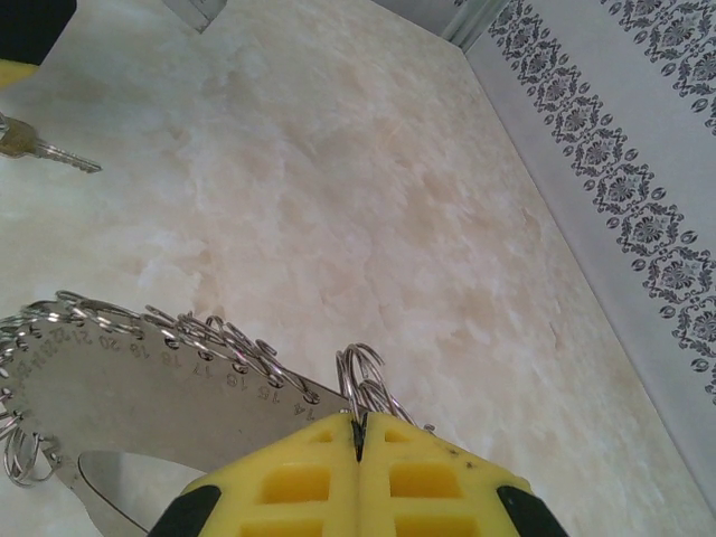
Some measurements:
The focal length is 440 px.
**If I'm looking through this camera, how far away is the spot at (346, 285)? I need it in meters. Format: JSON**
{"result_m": 0.297}

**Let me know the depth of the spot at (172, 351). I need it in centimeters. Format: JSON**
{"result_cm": 11.6}

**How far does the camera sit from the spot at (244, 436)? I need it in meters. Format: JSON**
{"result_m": 0.123}

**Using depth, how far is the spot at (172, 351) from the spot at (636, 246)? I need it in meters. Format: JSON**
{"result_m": 0.535}

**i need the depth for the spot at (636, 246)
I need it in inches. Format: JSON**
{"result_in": 19.7}

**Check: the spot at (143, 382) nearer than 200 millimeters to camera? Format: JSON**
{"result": true}

